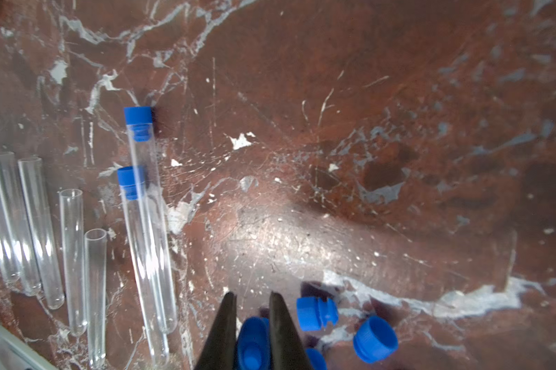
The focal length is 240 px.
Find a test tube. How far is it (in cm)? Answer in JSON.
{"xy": [30, 165], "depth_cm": 20.7}
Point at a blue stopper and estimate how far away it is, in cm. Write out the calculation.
Pixel: (375, 340)
Edge pixels: (356, 354), (391, 327)
Apparent span = sqrt((391 - 356)^2 + (354 - 327)^2) = 44 px
True span ≈ 2.3 cm
Distance = focal length * true span / apparent span = 240 * 2.3 / 44 = 12.5 cm
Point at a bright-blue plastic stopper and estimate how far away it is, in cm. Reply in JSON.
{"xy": [318, 362], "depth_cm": 13.9}
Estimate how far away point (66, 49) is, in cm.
17.1
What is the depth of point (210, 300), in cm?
17.1
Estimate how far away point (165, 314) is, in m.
0.19
